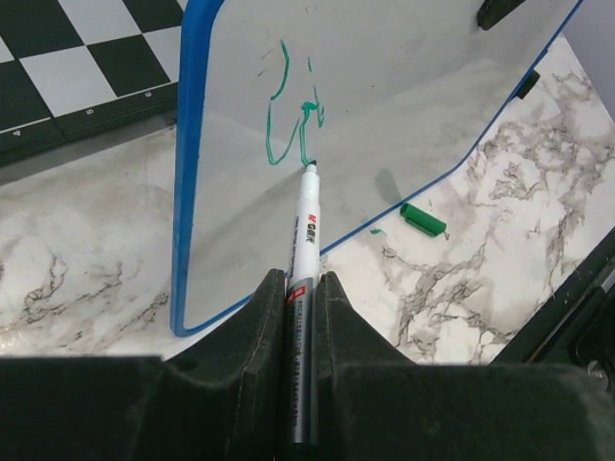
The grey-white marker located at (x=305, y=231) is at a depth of 0.156 meters.
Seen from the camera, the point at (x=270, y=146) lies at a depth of 0.164 meters.
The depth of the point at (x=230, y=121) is 0.138 meters.
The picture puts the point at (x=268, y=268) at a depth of 0.266 meters.
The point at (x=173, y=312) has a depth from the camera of 0.224 meters.
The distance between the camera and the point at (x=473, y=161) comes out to 0.434 meters.
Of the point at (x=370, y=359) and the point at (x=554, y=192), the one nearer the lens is the point at (x=370, y=359).
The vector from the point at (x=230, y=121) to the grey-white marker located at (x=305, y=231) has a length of 0.045 meters.
